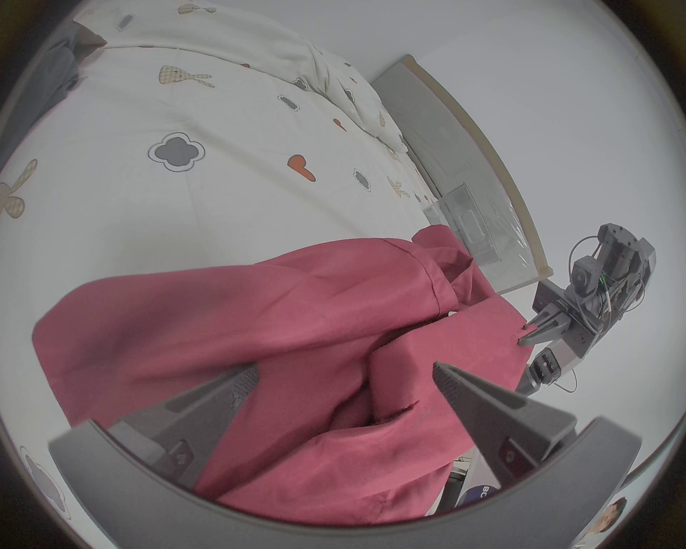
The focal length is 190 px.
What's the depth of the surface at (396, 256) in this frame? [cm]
14.7 centimetres from the camera.
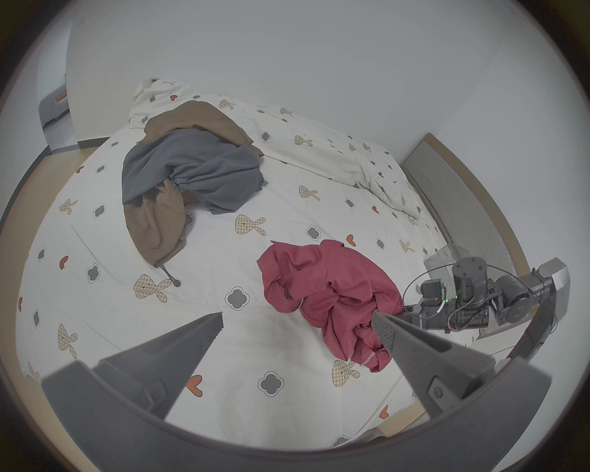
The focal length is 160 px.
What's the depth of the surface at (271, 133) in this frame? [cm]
60.7 centimetres from the camera.
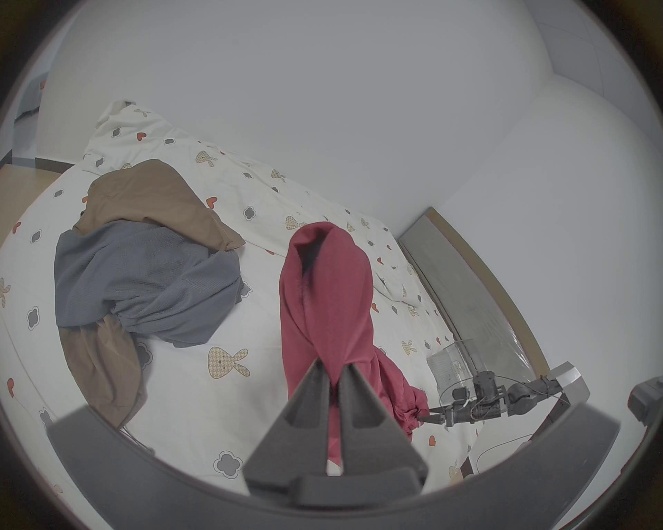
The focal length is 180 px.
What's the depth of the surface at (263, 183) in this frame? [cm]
66.5 centimetres from the camera.
